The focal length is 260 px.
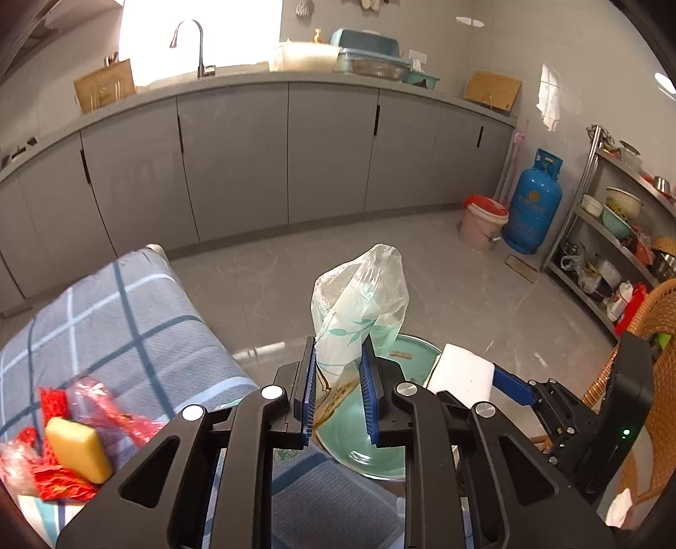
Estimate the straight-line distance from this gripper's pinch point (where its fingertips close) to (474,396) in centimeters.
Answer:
12.8

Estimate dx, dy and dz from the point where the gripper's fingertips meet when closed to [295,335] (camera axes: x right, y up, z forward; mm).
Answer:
(-132, -162, 721)

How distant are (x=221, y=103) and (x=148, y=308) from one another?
83.1 centimetres

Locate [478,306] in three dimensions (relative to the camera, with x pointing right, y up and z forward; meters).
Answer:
(0.620, -0.127, 1.010)

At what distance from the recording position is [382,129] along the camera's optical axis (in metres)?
1.061

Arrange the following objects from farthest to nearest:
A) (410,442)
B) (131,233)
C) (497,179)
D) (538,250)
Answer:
(497,179) → (538,250) → (131,233) → (410,442)

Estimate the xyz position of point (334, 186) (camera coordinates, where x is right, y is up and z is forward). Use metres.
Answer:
(-0.004, 0.423, 1.177)

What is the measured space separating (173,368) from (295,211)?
3.426 feet

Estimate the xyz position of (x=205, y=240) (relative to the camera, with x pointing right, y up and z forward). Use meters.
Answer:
(-0.586, 0.164, 1.073)

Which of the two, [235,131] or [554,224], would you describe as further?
[554,224]

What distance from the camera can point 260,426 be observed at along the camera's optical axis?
0.060 meters

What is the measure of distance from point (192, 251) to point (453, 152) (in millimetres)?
1511

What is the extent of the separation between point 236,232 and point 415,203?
1013mm

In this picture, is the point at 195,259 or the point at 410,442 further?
the point at 195,259

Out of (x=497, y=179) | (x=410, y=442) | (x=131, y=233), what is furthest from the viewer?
(x=497, y=179)

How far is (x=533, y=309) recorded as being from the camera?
1.012 meters

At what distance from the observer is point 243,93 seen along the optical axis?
0.735 metres

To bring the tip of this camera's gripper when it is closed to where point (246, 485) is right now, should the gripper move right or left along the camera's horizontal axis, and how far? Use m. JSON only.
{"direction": "left", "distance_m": 0.019}

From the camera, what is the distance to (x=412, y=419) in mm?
66

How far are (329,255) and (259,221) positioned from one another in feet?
1.173

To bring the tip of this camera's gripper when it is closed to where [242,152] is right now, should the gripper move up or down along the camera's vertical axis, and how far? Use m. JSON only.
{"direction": "up", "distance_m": 0.522}

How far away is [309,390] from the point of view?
0.081 meters

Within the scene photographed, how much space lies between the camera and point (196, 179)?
87.5cm

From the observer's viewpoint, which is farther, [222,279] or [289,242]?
[289,242]

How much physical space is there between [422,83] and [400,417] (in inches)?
62.88

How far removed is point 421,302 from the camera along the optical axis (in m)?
1.008

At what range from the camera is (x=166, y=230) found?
3.093ft
